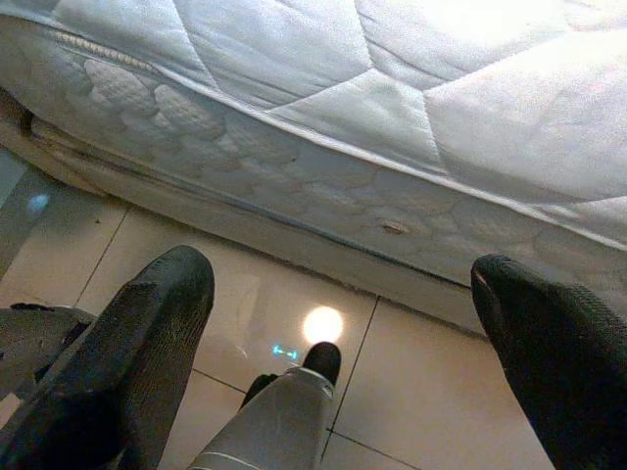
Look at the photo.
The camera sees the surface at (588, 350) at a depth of 6.3cm.
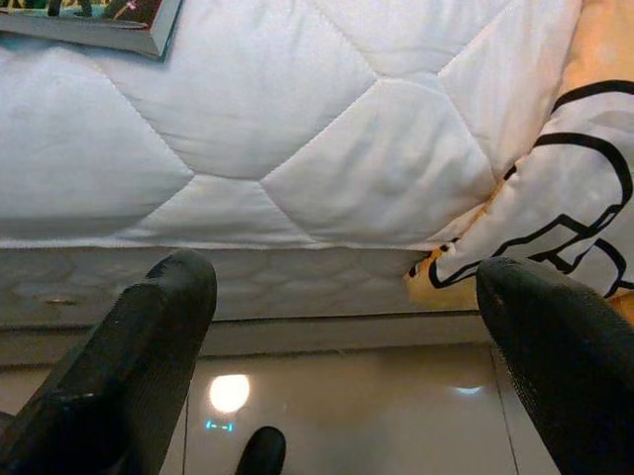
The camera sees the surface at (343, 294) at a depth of 36.8cm.
